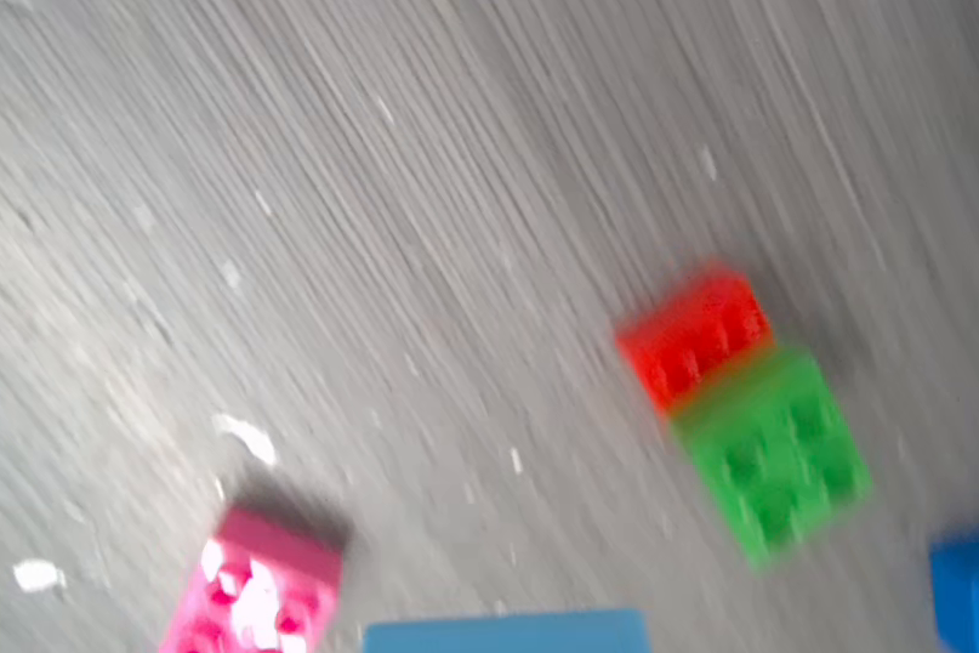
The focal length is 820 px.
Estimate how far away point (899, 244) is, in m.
0.20
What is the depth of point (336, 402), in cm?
19.4
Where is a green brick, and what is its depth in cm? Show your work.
Pixel: (766, 437)
Edge pixels: (730, 371), (820, 527)
Apparent size = √((820 - 730)² + (527 - 371)²) = 180 px
Actual size ≈ 3.7 cm
Distance = focal length · actual size / apparent size = 820 · 3.7 / 180 = 16.9 cm
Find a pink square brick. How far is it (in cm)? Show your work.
Pixel: (265, 589)
Edge pixels: (191, 582), (319, 639)
Apparent size = √((319 - 191)² + (639 - 582)²) = 140 px
Actual size ≈ 3.0 cm
Distance = focal length · actual size / apparent size = 820 · 3.0 / 140 = 17.6 cm
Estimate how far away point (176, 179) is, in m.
0.18
